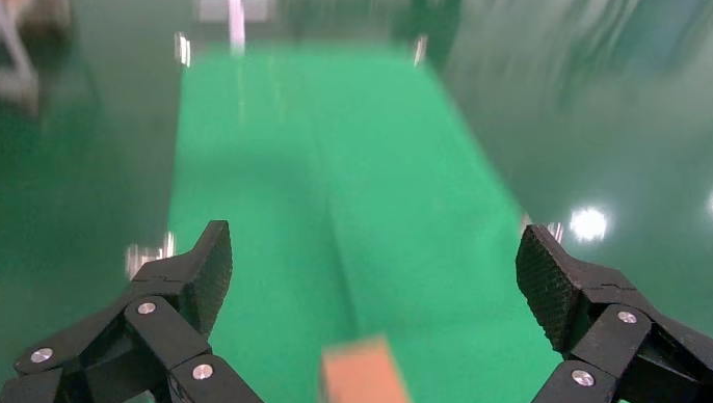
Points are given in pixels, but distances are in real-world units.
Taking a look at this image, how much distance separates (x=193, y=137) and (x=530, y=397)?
0.785m

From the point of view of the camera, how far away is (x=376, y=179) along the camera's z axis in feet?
2.921

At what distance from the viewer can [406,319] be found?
669 mm

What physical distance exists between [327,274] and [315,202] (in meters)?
0.166

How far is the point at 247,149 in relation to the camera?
3.070 feet

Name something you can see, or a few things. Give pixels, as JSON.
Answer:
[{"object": "box", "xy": [363, 382]}]

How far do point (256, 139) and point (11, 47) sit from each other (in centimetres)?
157.6

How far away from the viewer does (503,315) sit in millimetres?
683

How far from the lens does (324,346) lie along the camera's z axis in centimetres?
63.4

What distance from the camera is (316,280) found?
714 mm

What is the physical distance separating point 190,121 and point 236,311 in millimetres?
513

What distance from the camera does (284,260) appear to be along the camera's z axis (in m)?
0.740

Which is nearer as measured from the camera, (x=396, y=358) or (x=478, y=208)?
(x=396, y=358)

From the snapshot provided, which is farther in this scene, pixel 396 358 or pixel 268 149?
pixel 268 149

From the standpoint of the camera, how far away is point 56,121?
2.051 m

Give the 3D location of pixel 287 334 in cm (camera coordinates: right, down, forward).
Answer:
(-9.9, 19.2, 64.5)

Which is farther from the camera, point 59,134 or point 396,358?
point 59,134

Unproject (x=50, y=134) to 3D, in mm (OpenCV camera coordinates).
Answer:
(-1364, -299, 1988)
